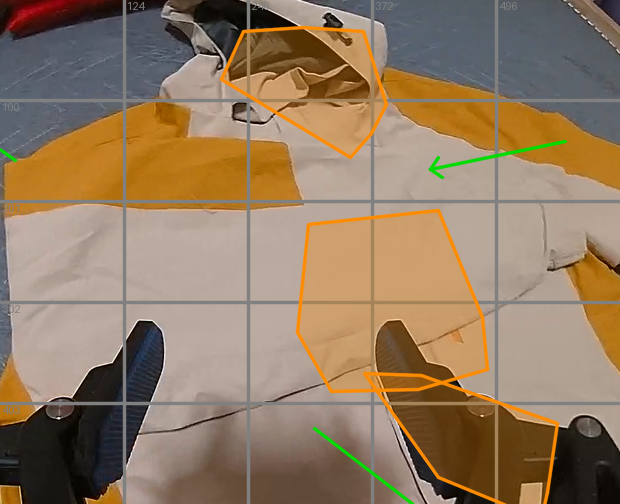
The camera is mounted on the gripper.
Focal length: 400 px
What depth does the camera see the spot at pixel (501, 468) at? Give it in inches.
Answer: 2.5 in
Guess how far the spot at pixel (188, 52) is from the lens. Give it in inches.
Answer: 18.3 in
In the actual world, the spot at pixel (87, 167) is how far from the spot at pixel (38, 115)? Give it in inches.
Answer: 6.9 in
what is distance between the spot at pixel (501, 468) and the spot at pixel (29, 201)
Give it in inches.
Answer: 14.5 in
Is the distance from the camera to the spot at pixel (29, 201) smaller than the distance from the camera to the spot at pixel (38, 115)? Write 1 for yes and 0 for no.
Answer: 1
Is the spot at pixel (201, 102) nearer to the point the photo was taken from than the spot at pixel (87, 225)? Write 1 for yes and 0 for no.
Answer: 0
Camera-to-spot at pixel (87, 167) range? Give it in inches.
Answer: 12.0 in
